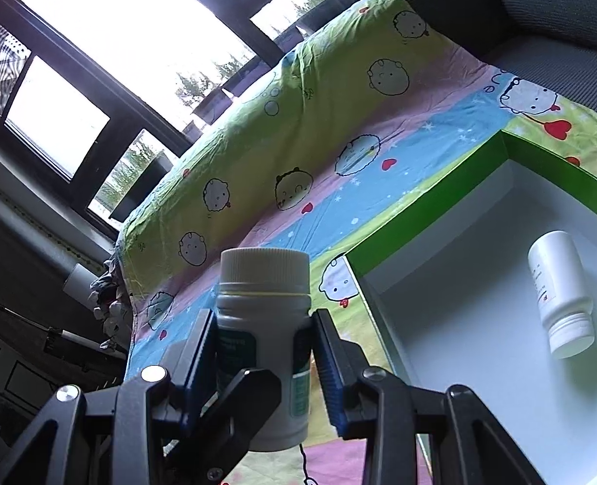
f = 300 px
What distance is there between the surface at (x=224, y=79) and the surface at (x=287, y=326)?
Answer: around 136.9 cm
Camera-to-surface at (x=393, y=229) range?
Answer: around 25.9 cm
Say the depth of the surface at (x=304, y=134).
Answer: around 57.9 cm
